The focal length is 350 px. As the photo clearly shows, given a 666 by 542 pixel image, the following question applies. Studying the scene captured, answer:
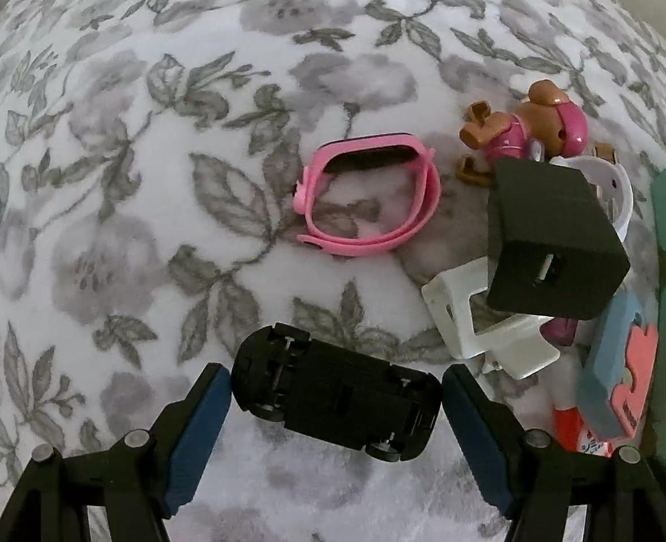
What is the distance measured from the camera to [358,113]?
165 mm

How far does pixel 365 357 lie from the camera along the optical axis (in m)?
0.116

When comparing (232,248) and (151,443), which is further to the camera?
(232,248)

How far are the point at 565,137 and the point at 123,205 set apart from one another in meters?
0.222

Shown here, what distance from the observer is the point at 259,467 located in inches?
5.16

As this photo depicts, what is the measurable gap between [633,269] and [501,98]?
0.128m

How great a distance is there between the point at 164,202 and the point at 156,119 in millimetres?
55

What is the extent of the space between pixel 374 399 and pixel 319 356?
0.023 m

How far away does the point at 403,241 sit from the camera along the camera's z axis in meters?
0.139

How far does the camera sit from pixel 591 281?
0.274ft

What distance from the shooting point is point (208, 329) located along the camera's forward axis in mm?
143

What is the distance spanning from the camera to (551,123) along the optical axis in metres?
0.132

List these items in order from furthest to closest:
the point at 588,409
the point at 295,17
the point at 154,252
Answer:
1. the point at 295,17
2. the point at 154,252
3. the point at 588,409

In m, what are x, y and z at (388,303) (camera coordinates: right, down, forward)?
(0.024, 0.014, 0.146)

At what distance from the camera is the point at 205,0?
7.46 inches

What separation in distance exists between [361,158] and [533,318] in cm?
9.9

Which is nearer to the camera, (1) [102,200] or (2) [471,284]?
(2) [471,284]

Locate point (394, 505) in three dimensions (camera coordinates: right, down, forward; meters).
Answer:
(0.027, 0.103, 0.128)

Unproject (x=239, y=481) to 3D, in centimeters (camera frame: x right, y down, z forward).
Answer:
(-4.1, 9.2, 12.9)

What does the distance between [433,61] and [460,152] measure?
0.216 feet

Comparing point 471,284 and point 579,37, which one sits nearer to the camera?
point 471,284

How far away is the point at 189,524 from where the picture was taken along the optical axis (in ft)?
0.405

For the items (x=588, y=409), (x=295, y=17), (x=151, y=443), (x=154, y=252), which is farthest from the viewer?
(x=295, y=17)
